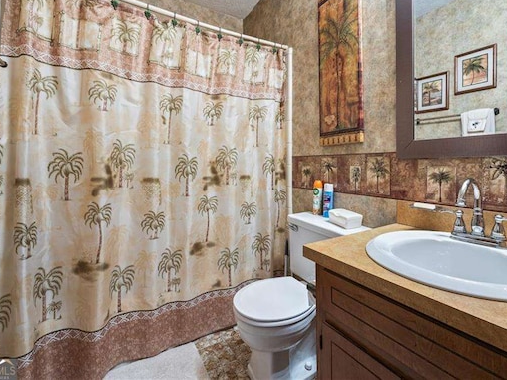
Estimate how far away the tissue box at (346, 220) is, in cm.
125.7
